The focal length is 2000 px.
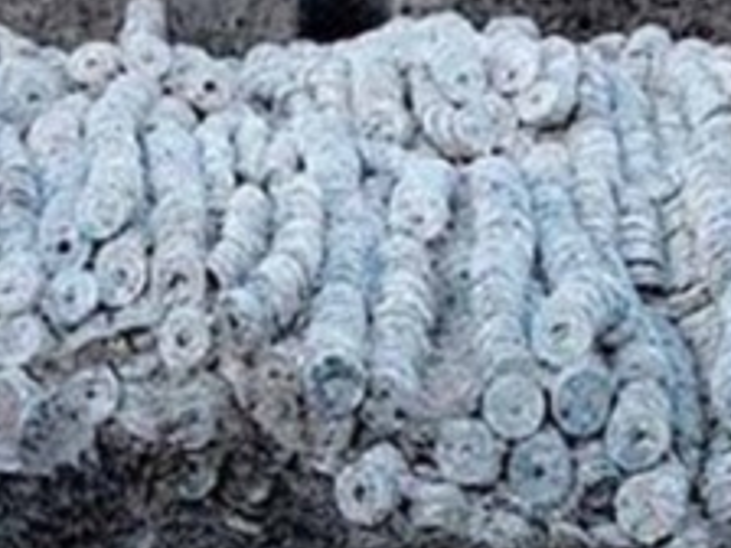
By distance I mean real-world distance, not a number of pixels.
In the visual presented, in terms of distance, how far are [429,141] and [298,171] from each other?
297 millimetres

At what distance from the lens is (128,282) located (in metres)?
3.50

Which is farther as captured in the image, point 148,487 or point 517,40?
point 517,40

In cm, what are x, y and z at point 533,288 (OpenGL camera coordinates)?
(30, -3, -357)

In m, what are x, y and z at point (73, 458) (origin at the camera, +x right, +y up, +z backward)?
(-0.49, -0.31, -3.40)

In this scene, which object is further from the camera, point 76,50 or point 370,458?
point 76,50

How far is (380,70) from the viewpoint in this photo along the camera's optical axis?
4034mm

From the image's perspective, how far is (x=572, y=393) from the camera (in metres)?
3.40

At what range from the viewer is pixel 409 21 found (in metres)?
4.45

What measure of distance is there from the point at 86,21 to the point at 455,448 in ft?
6.10

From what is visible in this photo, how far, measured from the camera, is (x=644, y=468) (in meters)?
3.35

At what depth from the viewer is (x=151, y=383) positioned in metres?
3.44

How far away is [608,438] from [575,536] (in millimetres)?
177

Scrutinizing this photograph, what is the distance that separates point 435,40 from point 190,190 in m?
0.74

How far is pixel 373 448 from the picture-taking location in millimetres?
3364

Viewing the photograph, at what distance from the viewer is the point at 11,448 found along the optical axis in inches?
134

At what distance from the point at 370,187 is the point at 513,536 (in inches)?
30.9

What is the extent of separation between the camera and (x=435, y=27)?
166 inches

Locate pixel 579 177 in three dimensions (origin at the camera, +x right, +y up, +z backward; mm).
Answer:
(409, 184, -3813)

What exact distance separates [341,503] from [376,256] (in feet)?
1.63

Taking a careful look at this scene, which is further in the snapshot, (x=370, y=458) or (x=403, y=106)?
(x=403, y=106)
